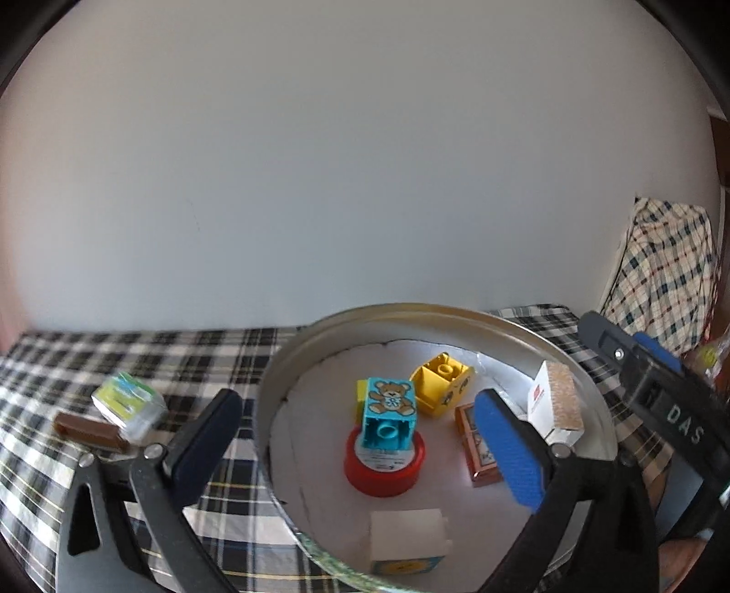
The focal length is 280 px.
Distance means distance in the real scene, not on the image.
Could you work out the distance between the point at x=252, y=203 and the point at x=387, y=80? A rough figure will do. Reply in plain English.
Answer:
Approximately 22 centimeters.
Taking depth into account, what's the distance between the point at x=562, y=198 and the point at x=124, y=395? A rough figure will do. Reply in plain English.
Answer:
Around 66 centimeters.
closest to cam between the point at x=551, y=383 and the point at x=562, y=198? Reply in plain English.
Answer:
the point at x=551, y=383
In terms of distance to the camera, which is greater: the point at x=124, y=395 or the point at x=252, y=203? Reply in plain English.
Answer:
the point at x=252, y=203
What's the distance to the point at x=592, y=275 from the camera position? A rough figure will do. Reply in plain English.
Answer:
45 centimeters from the camera.
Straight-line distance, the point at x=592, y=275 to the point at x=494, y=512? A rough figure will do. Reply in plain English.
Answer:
It comes to 57 centimeters.
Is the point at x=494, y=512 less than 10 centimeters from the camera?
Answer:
No.
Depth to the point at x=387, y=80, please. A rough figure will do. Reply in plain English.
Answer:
I'd estimate 25 centimeters.
